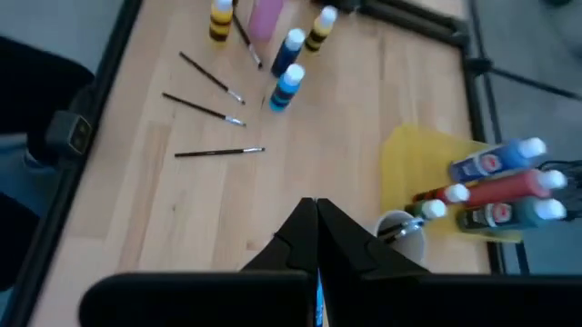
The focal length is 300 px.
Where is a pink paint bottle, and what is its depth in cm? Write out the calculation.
Pixel: (265, 30)
Edges: (251, 14), (276, 21)
Size in pixels = sqrt((276 - 251)^2 + (21 - 14)^2) = 26 px
Real size: about 4.5 cm
Distance from the camera = focal length * real size / size in pixels = 300 * 4.5 / 26 = 51.9 cm
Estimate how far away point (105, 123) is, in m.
0.43
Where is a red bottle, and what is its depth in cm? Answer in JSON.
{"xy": [532, 183], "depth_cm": 47.4}
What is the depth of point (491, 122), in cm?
199.3
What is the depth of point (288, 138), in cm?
51.7
